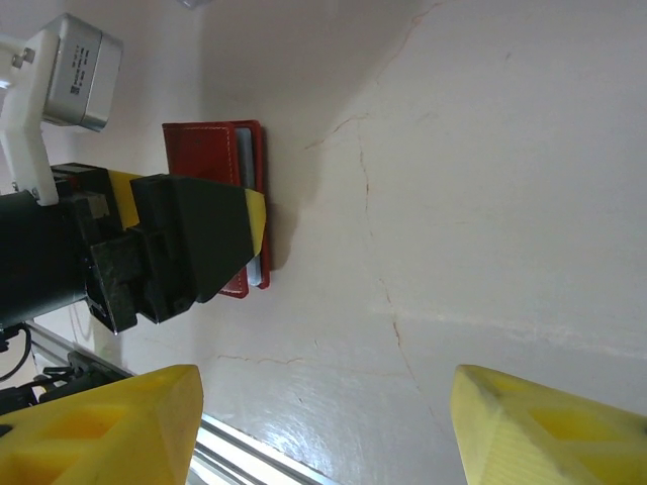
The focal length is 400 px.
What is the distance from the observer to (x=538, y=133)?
14.6cm

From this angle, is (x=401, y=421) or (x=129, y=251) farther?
(x=401, y=421)

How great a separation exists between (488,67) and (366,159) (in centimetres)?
6.6

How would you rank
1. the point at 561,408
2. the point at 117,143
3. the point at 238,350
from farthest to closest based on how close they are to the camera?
1. the point at 117,143
2. the point at 238,350
3. the point at 561,408

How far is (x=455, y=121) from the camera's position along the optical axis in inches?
6.44

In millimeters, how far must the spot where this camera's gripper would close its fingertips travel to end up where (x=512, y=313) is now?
107

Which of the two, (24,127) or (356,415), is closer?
(24,127)

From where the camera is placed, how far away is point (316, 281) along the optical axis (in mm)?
232

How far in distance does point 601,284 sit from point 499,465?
0.345ft

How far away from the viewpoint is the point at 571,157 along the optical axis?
0.462ft

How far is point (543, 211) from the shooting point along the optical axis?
0.150 meters

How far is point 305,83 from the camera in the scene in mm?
207

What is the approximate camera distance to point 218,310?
0.304m

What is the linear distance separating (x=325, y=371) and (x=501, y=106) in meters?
0.175

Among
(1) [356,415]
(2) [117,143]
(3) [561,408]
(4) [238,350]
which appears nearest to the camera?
(3) [561,408]

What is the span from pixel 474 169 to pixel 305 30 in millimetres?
111

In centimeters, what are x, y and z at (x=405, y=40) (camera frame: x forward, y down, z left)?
(16.9, -8.6, -3.6)

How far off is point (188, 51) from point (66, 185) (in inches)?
5.29

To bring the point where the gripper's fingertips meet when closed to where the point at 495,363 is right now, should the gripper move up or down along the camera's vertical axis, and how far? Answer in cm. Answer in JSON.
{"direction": "down", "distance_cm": 2.0}

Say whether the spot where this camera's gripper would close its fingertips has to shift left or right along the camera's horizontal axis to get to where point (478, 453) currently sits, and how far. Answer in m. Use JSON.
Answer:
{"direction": "right", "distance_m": 0.030}

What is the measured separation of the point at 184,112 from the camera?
0.908 ft

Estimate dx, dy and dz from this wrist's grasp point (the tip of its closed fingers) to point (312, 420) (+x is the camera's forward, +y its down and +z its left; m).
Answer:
(0.169, 0.085, 0.007)

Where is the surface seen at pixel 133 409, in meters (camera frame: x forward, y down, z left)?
(0.069, 0.029, 0.033)

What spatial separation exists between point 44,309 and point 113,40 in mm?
121

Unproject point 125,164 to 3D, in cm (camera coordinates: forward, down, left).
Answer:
(34.5, -6.8, 17.1)

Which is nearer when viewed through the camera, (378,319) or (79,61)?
(79,61)

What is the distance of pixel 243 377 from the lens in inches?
11.94
